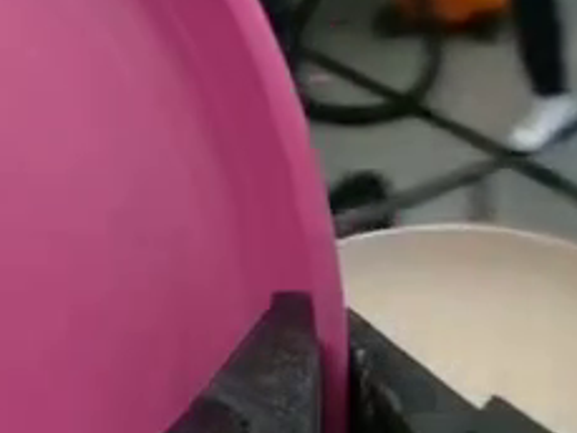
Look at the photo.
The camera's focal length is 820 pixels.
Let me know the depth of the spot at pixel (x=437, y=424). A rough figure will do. 7 cm
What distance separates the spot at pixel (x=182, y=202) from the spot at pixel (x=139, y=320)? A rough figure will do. 2 cm
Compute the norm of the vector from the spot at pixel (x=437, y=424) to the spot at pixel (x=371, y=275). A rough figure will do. 32 cm
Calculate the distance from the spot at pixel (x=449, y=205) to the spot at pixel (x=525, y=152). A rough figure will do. 32 cm
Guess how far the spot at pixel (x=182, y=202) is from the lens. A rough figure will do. 13 cm
